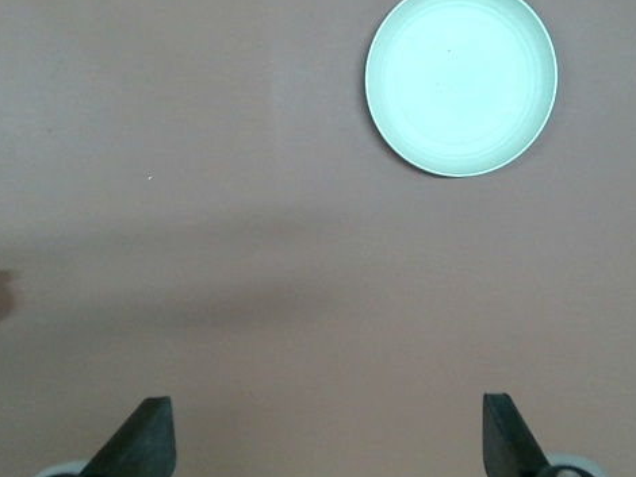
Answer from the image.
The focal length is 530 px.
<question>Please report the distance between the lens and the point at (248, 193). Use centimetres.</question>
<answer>64.6 centimetres</answer>
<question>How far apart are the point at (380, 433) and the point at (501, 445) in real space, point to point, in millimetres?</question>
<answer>605 millimetres</answer>
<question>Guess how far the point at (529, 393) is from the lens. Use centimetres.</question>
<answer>67.3 centimetres</answer>
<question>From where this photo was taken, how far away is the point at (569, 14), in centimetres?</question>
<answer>58.4 centimetres</answer>
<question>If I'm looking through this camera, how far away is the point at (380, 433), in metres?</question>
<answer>0.694 metres</answer>
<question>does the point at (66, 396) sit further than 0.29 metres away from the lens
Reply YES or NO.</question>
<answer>YES</answer>
